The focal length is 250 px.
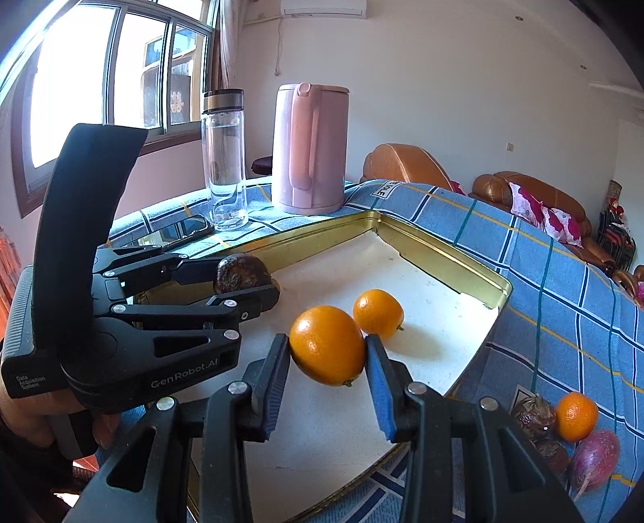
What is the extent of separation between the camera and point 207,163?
0.304 meters

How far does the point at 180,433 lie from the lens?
0.188 feet

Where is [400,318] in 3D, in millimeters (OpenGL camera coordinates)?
(57, -31, -179)

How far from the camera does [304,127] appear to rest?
0.284m

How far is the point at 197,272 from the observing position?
6.38 inches

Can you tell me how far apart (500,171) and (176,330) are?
10.033 ft

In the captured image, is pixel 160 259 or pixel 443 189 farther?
pixel 443 189

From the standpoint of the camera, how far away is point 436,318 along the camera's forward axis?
214mm

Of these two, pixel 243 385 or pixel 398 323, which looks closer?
pixel 243 385

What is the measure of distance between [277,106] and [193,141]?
1507 mm

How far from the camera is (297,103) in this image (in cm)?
26.3

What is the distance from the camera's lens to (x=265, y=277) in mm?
175

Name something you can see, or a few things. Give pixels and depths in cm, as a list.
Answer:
- orange (327,344): 10.2 cm

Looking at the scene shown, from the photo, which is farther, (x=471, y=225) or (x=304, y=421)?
(x=471, y=225)

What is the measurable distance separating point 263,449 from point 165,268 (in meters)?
0.134

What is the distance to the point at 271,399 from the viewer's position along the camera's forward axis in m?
0.077

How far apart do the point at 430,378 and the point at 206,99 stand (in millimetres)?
412

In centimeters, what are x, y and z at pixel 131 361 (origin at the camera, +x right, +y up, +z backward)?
(-7.2, -3.1, -6.7)
